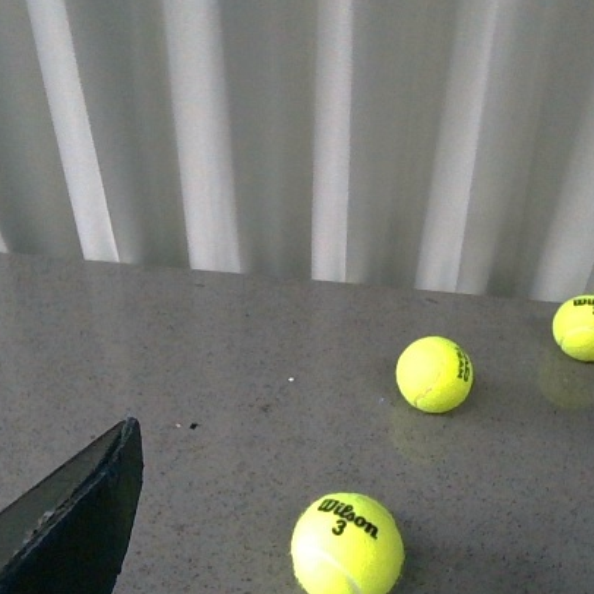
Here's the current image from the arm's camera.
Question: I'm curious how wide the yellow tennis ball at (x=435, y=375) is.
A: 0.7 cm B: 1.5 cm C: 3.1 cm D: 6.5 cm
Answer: D

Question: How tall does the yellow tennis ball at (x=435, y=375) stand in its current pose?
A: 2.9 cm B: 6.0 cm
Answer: B

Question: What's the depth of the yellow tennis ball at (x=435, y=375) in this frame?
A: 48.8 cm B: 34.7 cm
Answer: A

